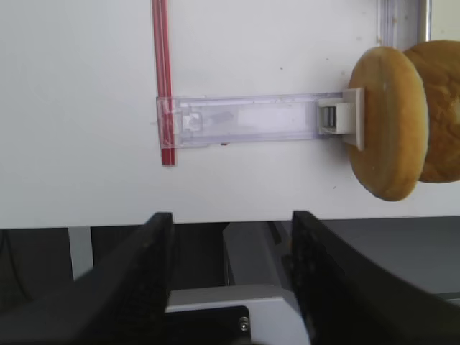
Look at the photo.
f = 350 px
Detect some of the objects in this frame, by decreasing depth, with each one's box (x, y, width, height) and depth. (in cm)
clear plastic strip: [157, 93, 185, 55], 27.0 cm
red pencil: [152, 0, 24, 166], 26.4 cm
clear plastic strip: [377, 0, 19, 47], 26.2 cm
brown bread bun: [405, 41, 55, 142], 21.0 cm
brown bread bun: [349, 47, 79, 154], 19.0 cm

